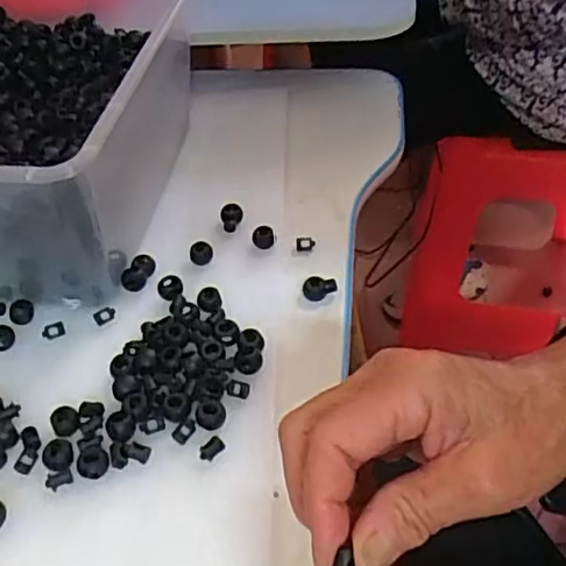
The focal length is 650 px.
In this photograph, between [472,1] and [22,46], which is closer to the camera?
[22,46]

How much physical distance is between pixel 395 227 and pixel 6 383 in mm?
1048

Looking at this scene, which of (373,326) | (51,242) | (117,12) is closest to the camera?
(51,242)

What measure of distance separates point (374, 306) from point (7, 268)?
918 mm

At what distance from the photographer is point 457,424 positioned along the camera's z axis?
254 mm

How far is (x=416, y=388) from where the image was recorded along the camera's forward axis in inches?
9.90

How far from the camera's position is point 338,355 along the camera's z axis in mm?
431

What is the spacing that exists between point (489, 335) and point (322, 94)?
2.209 feet

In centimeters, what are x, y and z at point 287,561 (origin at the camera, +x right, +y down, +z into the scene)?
(0.2, 14.4, 35.0)

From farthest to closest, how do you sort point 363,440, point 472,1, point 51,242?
point 472,1 > point 51,242 > point 363,440

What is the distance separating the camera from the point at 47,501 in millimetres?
365

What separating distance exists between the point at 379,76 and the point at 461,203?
35.9cm

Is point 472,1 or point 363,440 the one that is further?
point 472,1

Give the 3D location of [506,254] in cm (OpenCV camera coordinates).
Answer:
(46.6, -6.1, 138.2)

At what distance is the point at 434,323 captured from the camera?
117.2 centimetres

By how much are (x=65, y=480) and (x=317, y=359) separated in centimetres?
16.7

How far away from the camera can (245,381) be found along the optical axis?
1.352 ft

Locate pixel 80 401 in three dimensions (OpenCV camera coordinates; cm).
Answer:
(-12.4, 7.2, 40.4)

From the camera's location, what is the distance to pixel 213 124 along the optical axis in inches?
23.80

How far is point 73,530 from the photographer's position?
355mm

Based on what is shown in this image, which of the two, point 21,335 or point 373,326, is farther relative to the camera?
point 373,326

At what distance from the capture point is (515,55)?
75.9cm

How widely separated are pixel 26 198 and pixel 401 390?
240 mm
